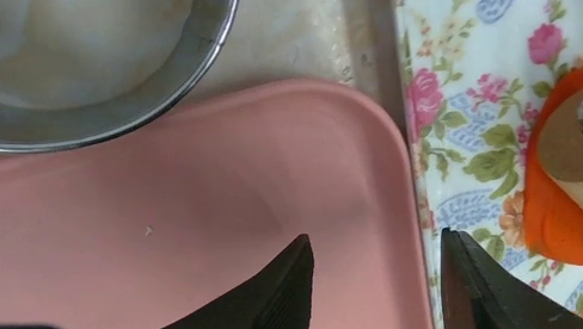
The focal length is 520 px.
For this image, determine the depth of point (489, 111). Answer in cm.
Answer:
17.0 cm
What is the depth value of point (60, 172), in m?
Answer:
0.136 m
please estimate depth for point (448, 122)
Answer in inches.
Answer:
6.5 in
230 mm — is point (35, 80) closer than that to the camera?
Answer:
Yep
